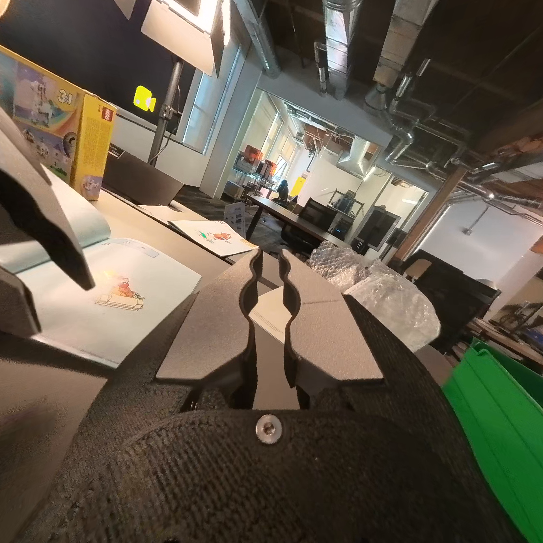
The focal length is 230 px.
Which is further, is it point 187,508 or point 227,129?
point 227,129

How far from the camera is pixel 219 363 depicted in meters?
0.068

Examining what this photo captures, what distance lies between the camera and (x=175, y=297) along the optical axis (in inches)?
9.65

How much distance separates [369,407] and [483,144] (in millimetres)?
5264

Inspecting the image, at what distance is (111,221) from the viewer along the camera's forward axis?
33.0 centimetres

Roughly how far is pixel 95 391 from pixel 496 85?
4.637 metres

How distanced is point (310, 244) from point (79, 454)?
2.901 meters

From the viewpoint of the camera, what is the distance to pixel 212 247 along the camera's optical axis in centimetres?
41.8

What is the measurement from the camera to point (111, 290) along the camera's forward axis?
0.662ft

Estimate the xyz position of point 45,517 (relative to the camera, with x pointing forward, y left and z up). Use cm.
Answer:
(4.2, 4.1, -4.5)

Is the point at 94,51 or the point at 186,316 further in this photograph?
the point at 94,51

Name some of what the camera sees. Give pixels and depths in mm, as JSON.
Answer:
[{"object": "green bin", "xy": [499, 411], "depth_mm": 189}, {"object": "yellow lego box", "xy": [88, 138], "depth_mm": 311}]

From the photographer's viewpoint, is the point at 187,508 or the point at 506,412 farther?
the point at 506,412

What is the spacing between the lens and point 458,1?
2403mm

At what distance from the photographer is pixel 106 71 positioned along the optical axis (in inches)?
53.63

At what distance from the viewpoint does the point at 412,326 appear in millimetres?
291

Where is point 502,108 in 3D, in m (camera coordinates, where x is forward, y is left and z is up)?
(3.197, -3.240, 2.292)
